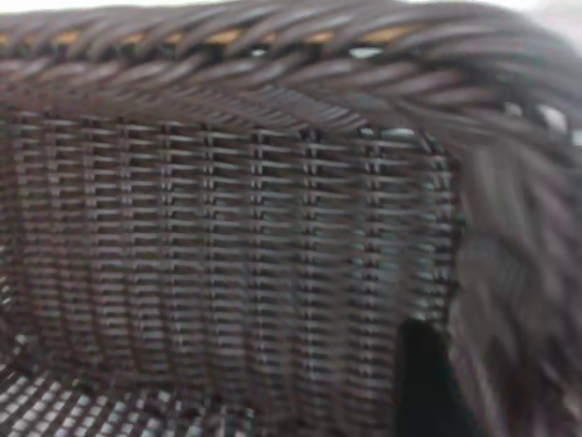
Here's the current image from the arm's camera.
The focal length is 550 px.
In this picture, how far from the camera is the spot at pixel [424, 384] (m)? Number only.
Answer: 0.097
How far is the spot at pixel [387, 366] from me, looking through this camera (m)? Number only.
Answer: 0.225
Could you tell me how far apart the spot at pixel [387, 366] and the spot at pixel [389, 348] really are (m)? Number only.
Answer: 0.008
How far back from the lens is the spot at pixel [389, 348] (m)? Number only.
Answer: 0.223
